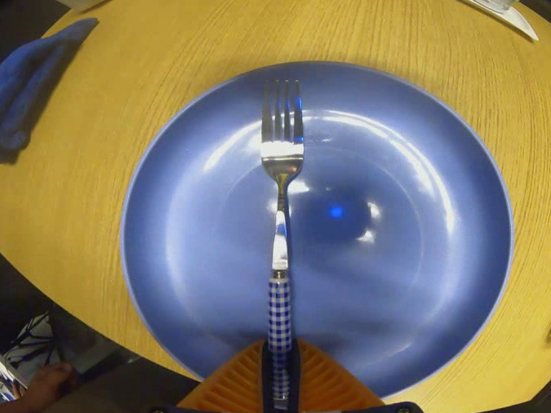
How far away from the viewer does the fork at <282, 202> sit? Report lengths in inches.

5 inches.

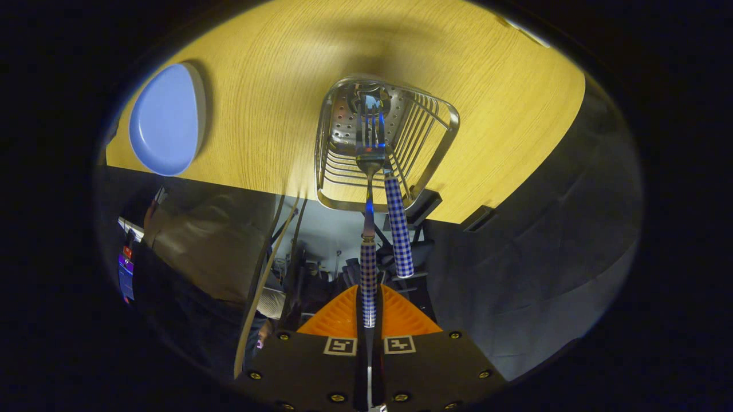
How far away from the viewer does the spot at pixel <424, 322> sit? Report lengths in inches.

3 inches.

